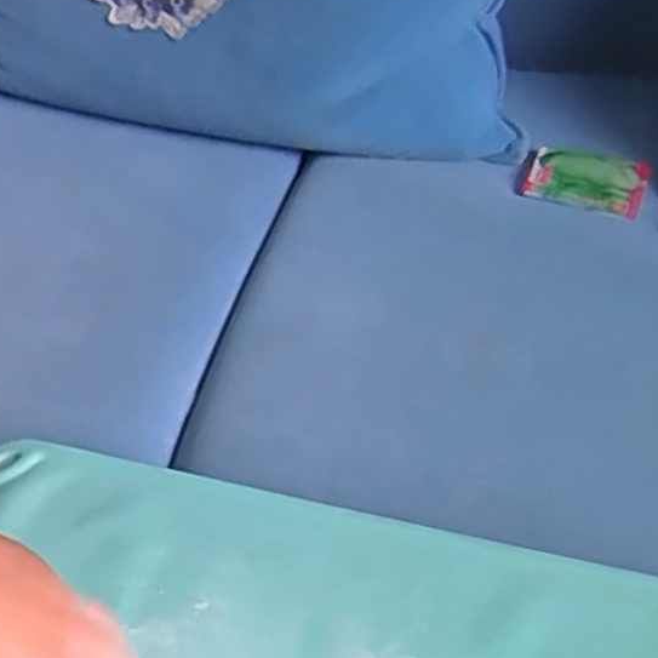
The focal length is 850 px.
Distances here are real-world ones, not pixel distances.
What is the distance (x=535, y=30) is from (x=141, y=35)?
1.631 ft

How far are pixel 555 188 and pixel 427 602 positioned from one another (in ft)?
1.589

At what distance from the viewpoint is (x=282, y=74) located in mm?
829

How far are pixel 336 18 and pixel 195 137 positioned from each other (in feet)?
0.608

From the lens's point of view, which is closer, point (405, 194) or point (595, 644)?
point (595, 644)

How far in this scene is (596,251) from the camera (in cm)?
71.5

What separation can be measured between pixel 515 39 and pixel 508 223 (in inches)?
17.79

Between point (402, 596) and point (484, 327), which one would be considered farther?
point (484, 327)

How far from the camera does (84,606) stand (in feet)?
1.239

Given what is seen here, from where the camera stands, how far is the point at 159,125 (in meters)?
0.883

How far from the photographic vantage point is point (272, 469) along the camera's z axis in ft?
1.982

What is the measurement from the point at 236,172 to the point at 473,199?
23.3cm

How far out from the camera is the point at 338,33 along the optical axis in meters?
0.815

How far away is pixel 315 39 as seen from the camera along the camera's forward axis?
0.817m

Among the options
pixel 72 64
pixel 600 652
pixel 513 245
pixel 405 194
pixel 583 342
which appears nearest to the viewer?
pixel 600 652

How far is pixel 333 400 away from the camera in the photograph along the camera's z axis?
63.7cm

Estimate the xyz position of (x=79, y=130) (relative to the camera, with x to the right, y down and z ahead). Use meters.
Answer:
(-0.261, -0.208, 0.905)

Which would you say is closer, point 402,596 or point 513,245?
point 402,596

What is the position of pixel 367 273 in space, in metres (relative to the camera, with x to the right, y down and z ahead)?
(0.033, -0.048, 0.729)

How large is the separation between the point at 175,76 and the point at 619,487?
1.867ft

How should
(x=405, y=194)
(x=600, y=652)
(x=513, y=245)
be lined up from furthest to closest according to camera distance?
1. (x=405, y=194)
2. (x=513, y=245)
3. (x=600, y=652)

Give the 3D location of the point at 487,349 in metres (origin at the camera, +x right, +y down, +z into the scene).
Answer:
(0.118, 0.015, 0.629)

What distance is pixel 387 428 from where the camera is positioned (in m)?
0.612
